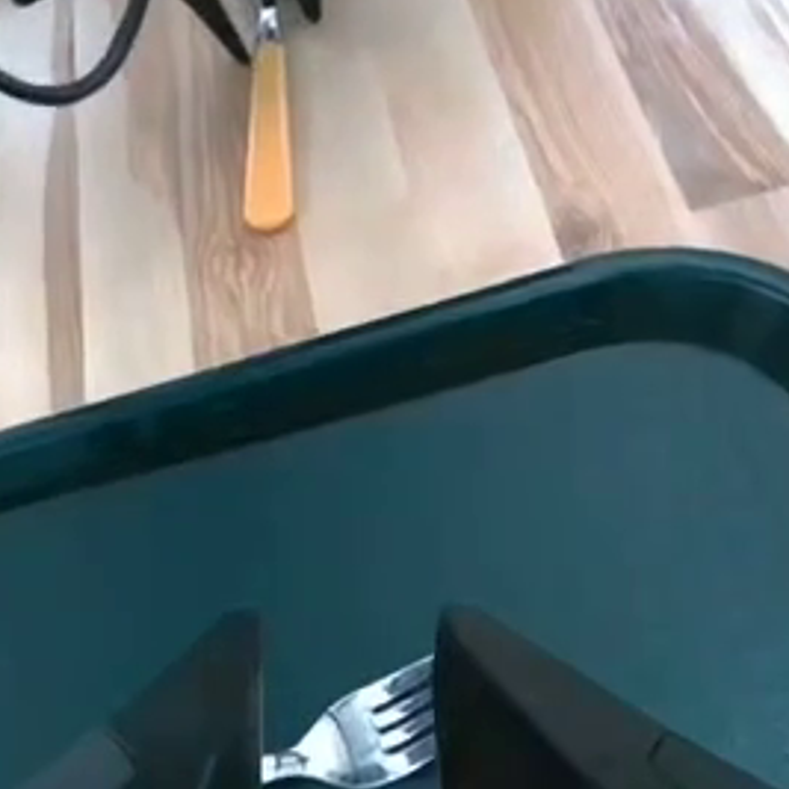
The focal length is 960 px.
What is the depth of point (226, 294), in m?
0.360
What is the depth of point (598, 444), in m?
0.289
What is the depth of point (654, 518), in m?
0.274
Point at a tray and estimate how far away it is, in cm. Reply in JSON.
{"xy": [622, 453], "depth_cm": 28.5}
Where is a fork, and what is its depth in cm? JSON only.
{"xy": [367, 746], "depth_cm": 26.7}
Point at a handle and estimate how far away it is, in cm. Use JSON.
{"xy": [267, 143], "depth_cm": 38.4}
